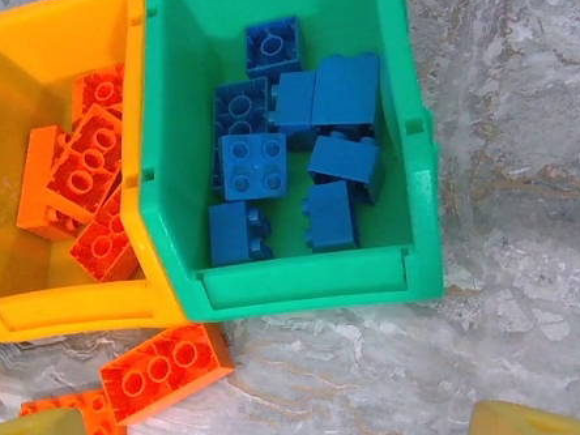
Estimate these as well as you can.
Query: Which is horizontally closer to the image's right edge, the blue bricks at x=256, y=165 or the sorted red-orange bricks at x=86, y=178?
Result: The blue bricks
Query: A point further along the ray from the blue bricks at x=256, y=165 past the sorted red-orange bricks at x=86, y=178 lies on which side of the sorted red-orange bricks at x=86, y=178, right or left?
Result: Left
